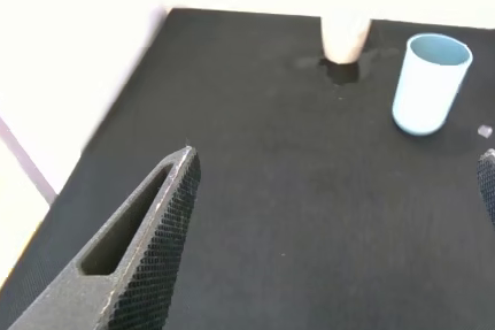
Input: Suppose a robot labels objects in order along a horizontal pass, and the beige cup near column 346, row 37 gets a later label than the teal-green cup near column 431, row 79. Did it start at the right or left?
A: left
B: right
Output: B
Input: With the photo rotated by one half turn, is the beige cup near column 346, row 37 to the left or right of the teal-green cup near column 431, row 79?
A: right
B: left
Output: A
